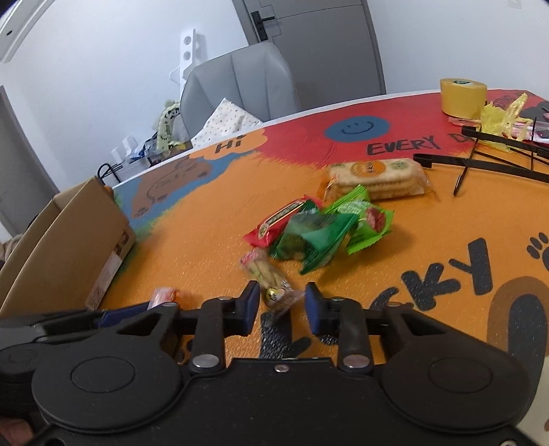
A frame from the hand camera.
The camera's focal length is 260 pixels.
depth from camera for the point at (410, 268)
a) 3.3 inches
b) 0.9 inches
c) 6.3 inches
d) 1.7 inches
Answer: c) 6.3 inches
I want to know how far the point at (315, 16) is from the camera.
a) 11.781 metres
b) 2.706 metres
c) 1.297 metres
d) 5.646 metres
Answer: c) 1.297 metres
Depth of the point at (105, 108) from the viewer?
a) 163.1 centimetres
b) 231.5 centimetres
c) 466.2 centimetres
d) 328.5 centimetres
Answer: a) 163.1 centimetres
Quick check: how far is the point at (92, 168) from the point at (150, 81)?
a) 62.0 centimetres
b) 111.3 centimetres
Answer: b) 111.3 centimetres
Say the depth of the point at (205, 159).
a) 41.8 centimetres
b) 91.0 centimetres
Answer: a) 41.8 centimetres
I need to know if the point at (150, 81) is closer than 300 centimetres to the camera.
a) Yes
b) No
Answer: a) Yes
